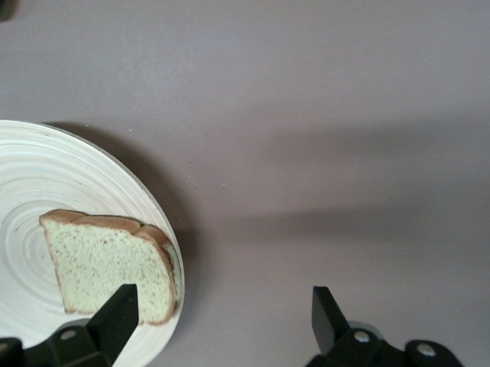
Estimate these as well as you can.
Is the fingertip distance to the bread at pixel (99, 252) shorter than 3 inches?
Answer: No
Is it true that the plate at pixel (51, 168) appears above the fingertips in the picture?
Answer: Yes
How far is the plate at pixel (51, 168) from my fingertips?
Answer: 216 millimeters
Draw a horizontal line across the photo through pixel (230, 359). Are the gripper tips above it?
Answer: Yes
